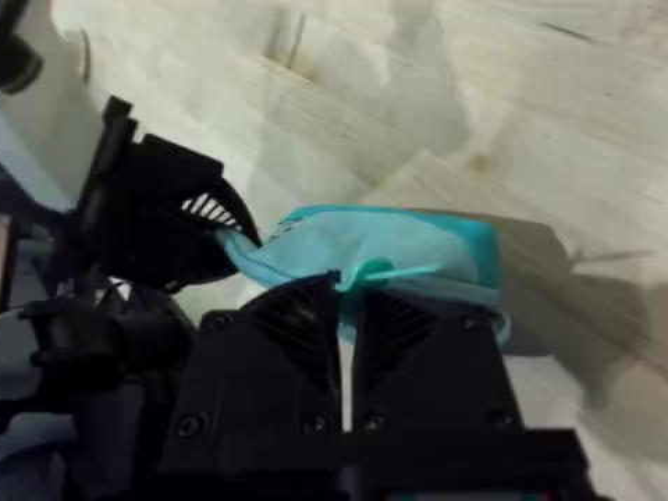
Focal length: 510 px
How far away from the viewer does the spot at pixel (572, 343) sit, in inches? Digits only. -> 11.1
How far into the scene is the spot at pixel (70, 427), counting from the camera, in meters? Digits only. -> 2.011
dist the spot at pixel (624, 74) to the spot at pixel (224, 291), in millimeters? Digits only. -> 387
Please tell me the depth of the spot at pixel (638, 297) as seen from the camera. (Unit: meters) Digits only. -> 0.259
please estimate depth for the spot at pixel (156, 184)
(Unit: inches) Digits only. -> 11.8
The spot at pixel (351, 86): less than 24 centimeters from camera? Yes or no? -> no
